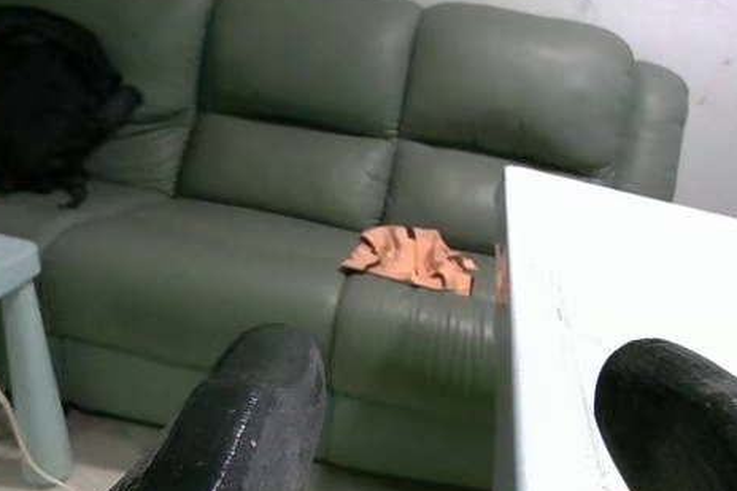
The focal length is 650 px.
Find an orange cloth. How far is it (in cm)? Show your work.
Pixel: (407, 259)
Endpoints: (358, 243), (475, 269)
Apparent size = √((475 − 358)² + (269 − 243)²) = 120 px
Actual size ≈ 24.1 cm
Depth = focal length × actual size ÷ apparent size = 650 × 24.1 ÷ 120 = 130.5 cm
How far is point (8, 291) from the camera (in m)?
0.943
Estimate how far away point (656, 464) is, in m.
0.088
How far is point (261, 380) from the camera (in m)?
0.078
